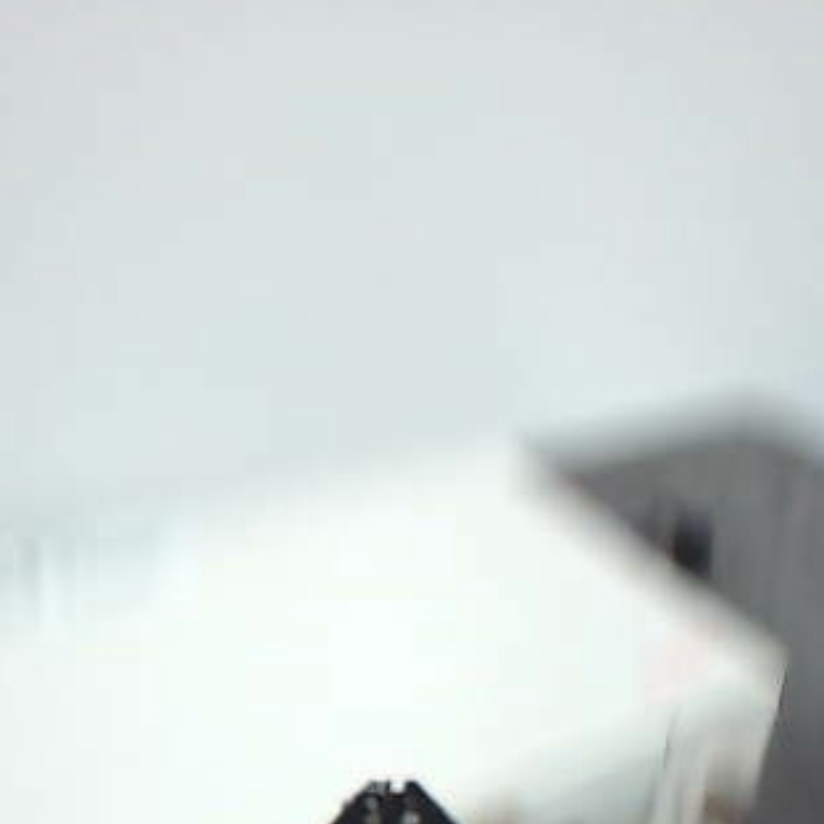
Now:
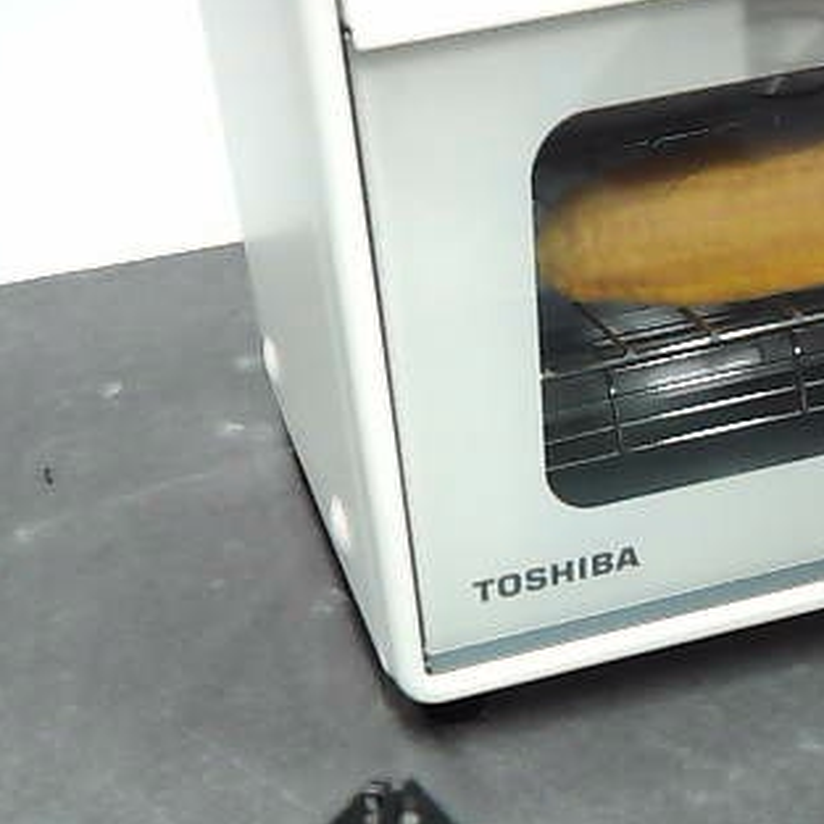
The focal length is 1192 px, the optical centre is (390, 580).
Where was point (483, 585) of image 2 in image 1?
out of view
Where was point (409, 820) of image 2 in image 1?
on the gripper
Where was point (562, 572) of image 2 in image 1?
out of view
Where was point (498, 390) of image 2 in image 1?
out of view
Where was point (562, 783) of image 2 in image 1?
out of view
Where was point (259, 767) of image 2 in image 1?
out of view
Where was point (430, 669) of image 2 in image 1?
out of view
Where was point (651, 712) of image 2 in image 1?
out of view
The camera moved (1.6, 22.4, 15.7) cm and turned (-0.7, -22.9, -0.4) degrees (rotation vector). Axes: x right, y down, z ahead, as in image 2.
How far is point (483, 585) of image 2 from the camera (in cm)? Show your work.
In image 1: out of view, so can't triangulate
Depth by eye ≈ 27.8 cm
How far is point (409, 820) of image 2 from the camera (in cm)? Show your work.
In image 1: it moves with the camera, so can't triangulate
Depth by eye ≈ 11.7 cm
